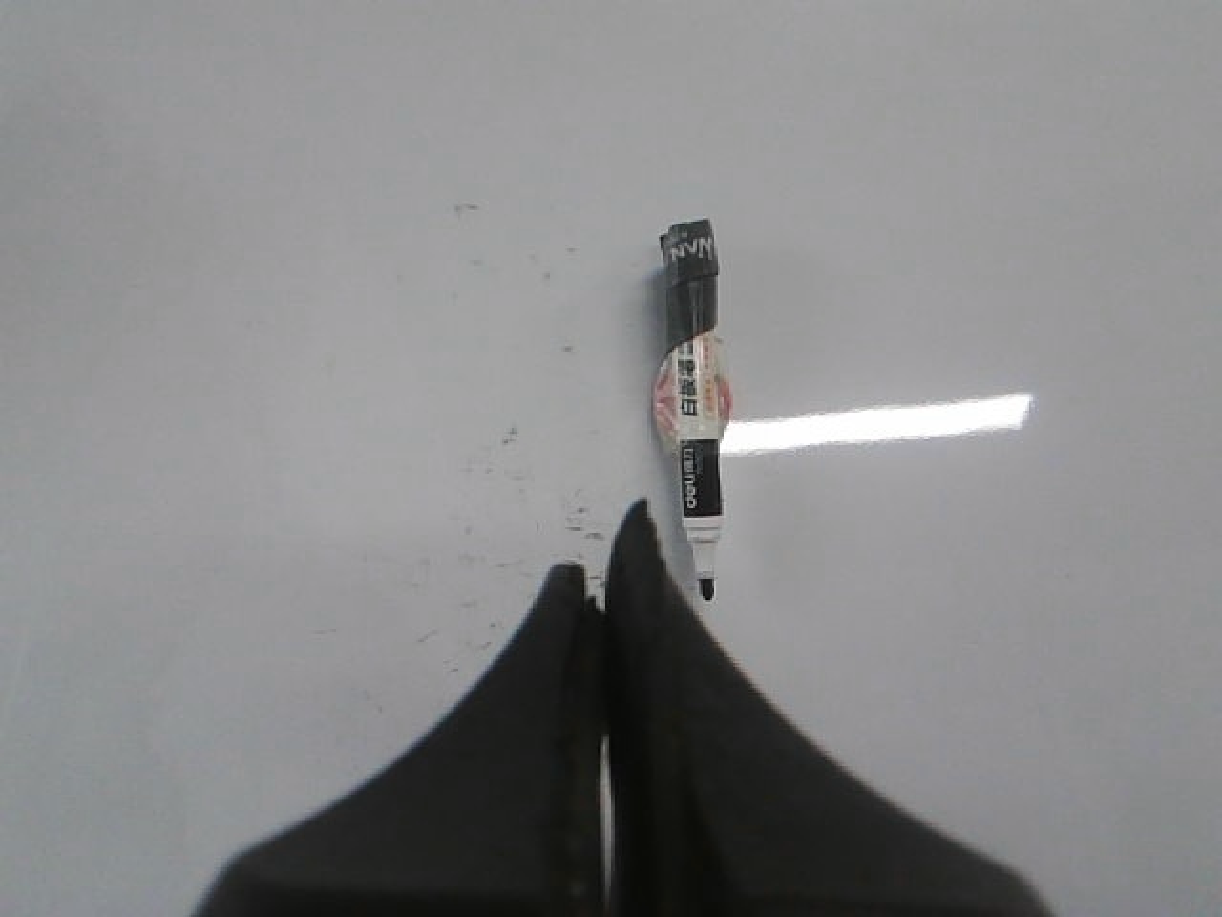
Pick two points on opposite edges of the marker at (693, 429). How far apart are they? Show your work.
Real size ~ 11.7 cm
Edges: (693, 222), (693, 549)
Size in the image = 549 - 222 = 327 px
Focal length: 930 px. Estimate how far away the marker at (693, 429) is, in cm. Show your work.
Depth = focal length * real size / size in the image = 930 * 11.7 / 327 = 33.3 cm
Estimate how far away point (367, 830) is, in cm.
6.2
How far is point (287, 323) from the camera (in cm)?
36.6
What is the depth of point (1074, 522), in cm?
35.1
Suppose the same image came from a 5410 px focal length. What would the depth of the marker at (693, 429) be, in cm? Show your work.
Depth = focal length * real size / size in the image = 5410 * 11.7 / 327 = 193.6 cm
